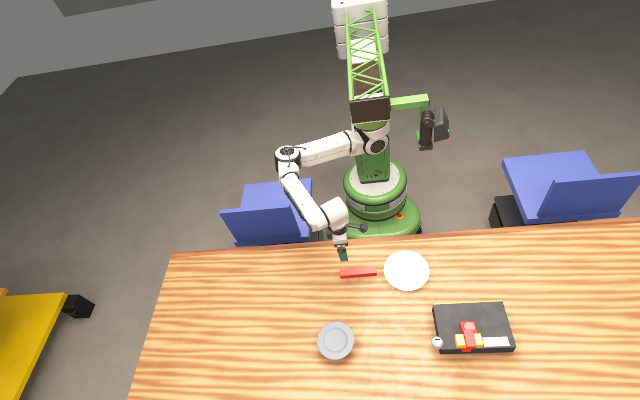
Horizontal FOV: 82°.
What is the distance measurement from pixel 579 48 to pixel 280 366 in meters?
3.989

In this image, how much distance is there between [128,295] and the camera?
2653mm

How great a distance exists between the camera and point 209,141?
3.599m

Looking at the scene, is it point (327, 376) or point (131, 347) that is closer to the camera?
point (327, 376)

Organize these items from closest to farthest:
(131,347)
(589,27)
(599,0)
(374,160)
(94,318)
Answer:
(374,160) < (131,347) < (94,318) < (589,27) < (599,0)

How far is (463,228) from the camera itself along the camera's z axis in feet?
8.289

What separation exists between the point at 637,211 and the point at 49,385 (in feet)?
12.956

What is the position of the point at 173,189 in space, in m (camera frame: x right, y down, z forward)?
(-1.304, -0.093, 3.263)

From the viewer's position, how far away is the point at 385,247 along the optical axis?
61.90 inches

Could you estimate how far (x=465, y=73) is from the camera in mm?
3575

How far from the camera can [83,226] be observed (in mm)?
3168

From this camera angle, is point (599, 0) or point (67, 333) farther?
point (599, 0)

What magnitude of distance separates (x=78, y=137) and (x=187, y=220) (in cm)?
206.6

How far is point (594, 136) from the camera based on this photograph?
2.827 m

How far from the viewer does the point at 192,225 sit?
296.3 centimetres

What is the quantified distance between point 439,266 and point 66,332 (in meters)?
2.575

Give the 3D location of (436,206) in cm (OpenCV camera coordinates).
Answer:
(85.0, 4.7, 267.6)

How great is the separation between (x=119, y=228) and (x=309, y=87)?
2.270m

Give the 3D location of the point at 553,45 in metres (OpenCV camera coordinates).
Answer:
(2.301, -1.522, 3.612)

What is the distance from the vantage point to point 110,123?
410.1 cm

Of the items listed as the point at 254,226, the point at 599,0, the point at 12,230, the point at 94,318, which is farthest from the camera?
the point at 599,0

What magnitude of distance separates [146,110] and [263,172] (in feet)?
6.247

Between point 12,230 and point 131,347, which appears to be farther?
point 12,230
